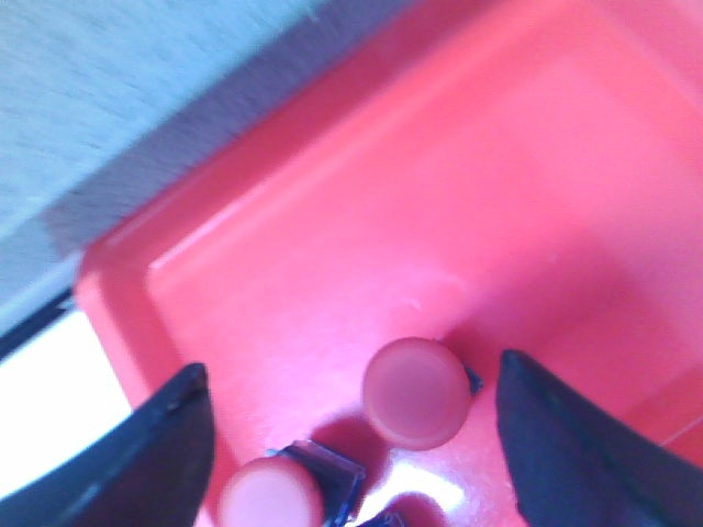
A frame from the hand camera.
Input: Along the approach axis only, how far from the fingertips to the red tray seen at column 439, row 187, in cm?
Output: approx. 17 centimetres
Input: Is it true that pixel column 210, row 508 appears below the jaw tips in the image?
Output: yes
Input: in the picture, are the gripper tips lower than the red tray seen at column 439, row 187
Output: yes
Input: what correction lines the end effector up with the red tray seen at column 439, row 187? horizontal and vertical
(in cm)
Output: right by 4 centimetres, then up by 0 centimetres
